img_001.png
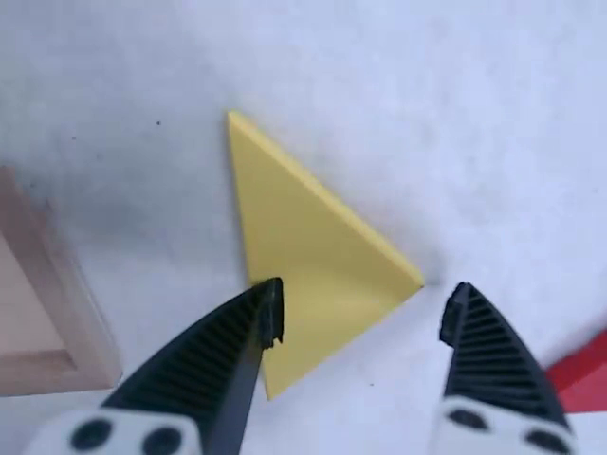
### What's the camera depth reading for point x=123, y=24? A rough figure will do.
9 centimeters

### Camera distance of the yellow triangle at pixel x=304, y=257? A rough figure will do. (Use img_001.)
11 centimeters

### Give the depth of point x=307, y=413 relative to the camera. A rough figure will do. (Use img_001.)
15 centimeters

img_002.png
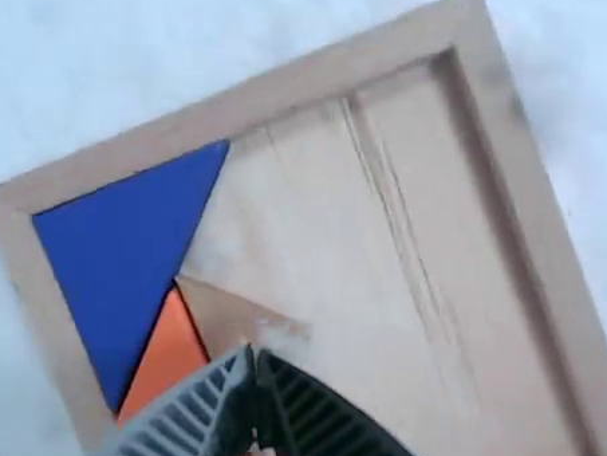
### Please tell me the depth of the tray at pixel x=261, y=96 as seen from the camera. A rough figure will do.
15 centimeters

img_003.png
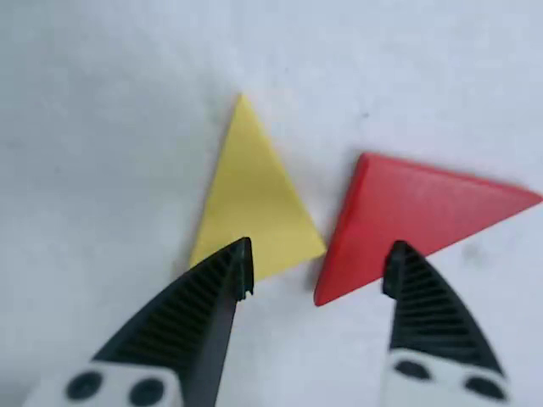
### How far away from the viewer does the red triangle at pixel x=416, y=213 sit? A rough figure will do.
14 centimeters

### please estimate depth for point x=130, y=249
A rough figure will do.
15 centimeters

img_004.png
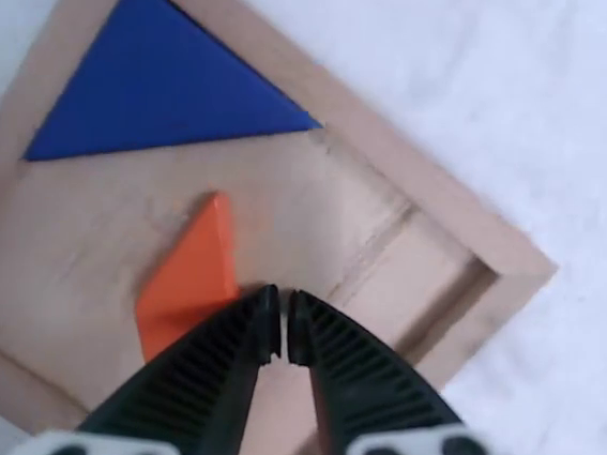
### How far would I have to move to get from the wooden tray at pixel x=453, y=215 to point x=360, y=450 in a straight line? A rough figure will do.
6 centimeters

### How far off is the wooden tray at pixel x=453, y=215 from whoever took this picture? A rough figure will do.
12 centimeters

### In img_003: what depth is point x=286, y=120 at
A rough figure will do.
13 centimeters

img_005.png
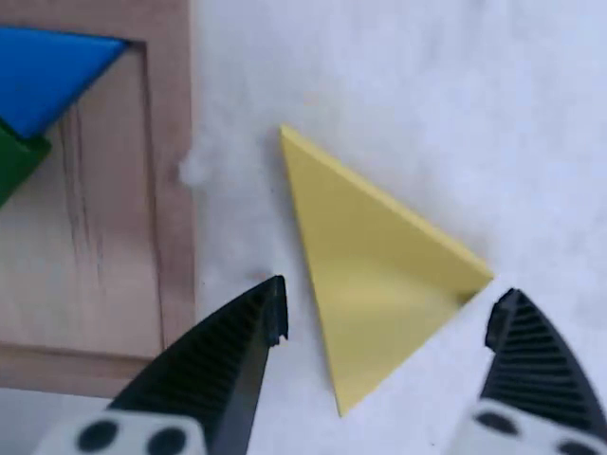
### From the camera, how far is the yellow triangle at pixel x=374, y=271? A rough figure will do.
11 centimeters

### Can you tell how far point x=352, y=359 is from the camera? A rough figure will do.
13 centimeters

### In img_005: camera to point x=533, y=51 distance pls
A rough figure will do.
10 centimeters

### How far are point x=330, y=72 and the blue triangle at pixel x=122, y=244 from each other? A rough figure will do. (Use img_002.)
7 centimeters

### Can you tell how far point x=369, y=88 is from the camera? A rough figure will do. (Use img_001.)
9 centimeters

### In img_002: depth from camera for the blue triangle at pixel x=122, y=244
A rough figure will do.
15 centimeters

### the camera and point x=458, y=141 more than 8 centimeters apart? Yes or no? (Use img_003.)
Yes

